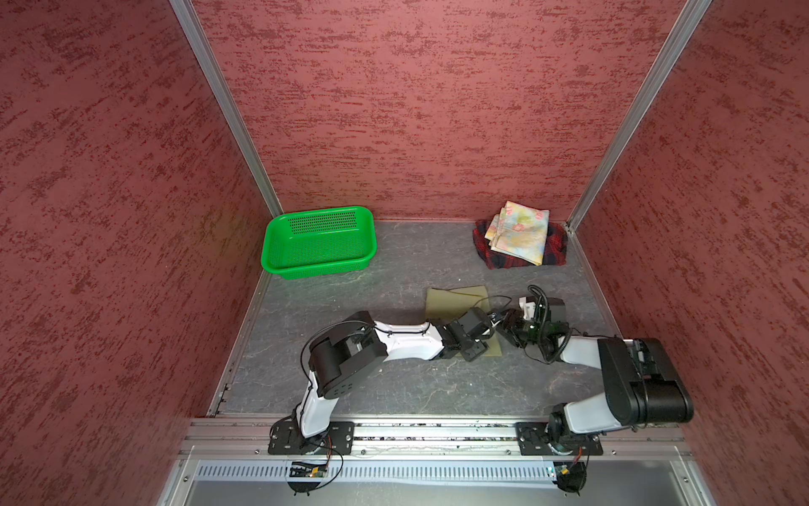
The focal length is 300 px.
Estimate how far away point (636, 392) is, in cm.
44.9
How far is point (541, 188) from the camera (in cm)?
115.2
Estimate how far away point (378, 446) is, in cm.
74.5
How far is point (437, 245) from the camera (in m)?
1.162
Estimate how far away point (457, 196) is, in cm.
117.8
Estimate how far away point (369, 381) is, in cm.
84.8
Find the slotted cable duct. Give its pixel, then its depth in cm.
(543, 471), 71.8 cm
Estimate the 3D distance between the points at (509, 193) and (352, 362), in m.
0.916
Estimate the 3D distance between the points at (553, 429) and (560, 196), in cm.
82.9
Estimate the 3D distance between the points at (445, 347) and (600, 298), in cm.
74.0
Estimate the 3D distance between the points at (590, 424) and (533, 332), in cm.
26.0
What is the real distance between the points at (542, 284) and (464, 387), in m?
0.454
